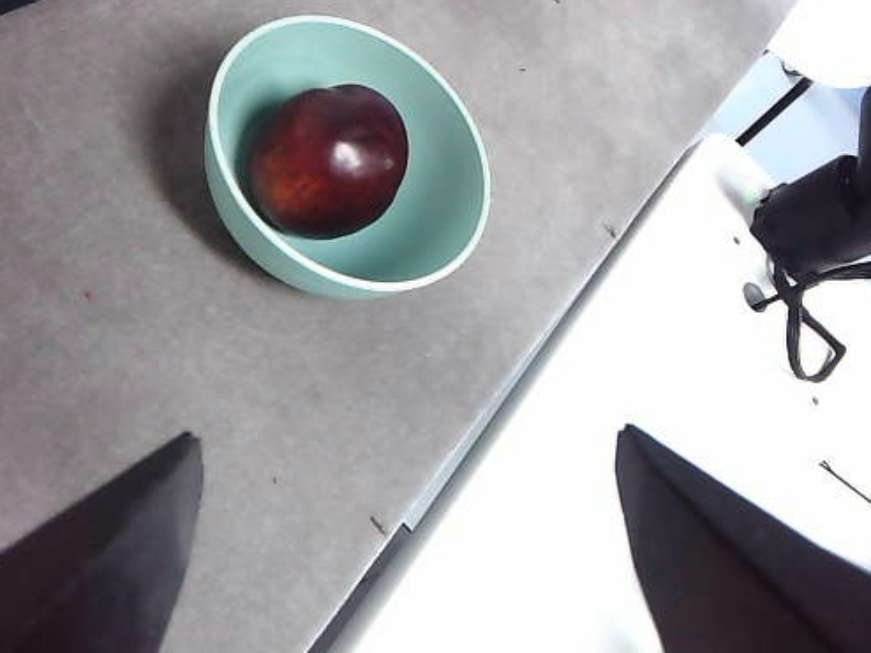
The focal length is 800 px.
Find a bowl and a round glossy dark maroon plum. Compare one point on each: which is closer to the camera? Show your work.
Bowl: pixel (427, 232), depth: about 34.5 cm
Round glossy dark maroon plum: pixel (330, 152), depth: about 30.4 cm
Compare the depths: 30.4 < 34.5
Closer to the camera: round glossy dark maroon plum
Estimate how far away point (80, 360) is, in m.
0.284
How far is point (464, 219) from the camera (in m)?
0.339
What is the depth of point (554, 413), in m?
0.382
